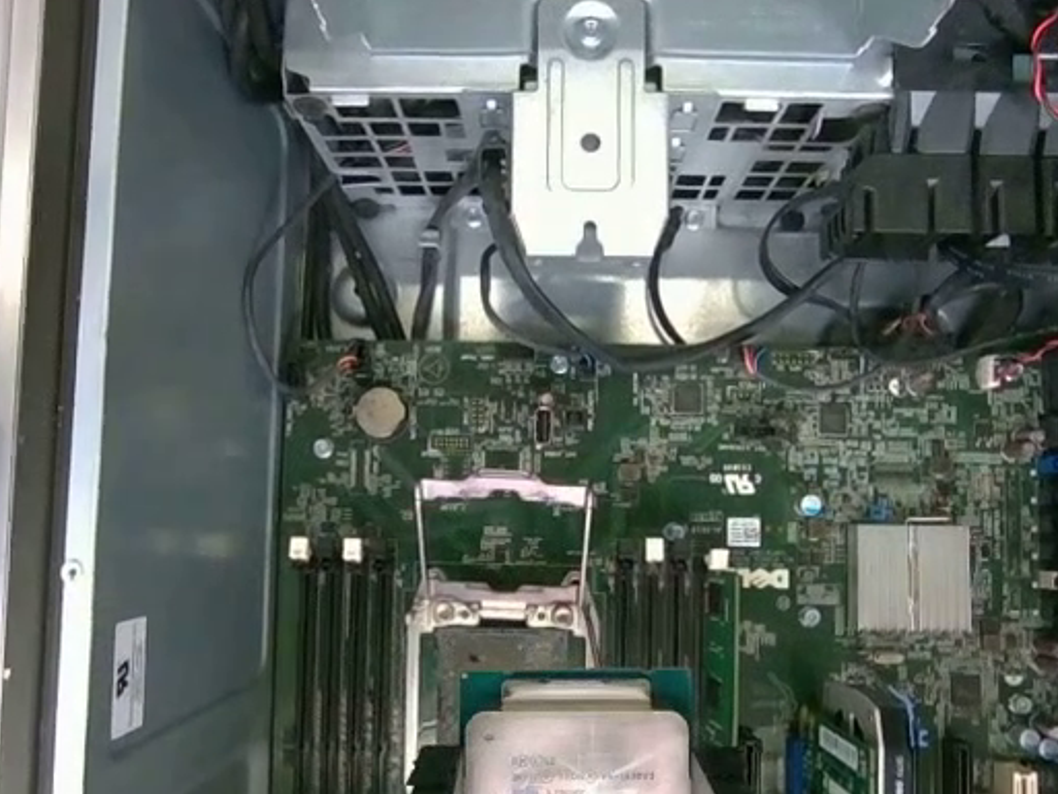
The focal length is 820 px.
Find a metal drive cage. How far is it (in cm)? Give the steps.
Position in the image: (599, 85)
Endpoints: (293, 109), (861, 109)
Size in pixels = 861 - 293 = 568 px
Actual size ≈ 18.4 cm
Distance = focal length * actual size / size in pixels = 820 * 18.4 / 568 = 26.6 cm
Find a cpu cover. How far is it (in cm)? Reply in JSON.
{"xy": [502, 520], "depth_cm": 32.6}
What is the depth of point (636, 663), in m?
0.318
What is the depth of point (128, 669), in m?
0.216
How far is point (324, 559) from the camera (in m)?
0.316
